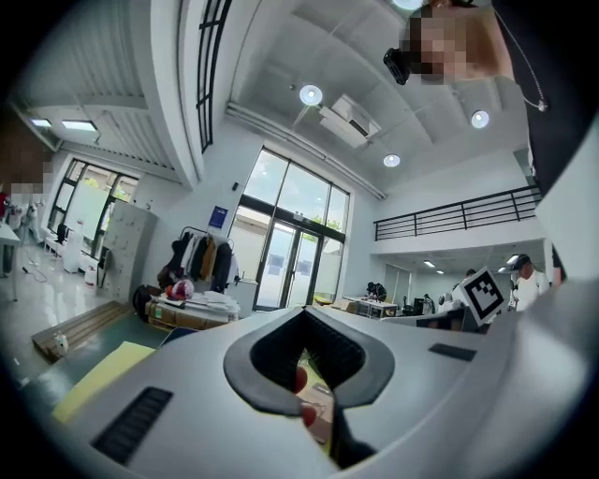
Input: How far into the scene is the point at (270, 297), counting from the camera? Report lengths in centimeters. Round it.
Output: 343 centimeters.
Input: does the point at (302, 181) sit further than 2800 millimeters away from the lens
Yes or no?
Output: Yes.
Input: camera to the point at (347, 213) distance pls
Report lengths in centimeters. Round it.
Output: 495 centimeters.
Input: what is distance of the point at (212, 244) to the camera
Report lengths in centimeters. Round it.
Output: 235 centimeters.
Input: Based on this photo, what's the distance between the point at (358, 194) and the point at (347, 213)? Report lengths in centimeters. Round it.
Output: 94 centimeters.
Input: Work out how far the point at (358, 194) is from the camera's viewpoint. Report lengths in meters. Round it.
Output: 5.03 meters.
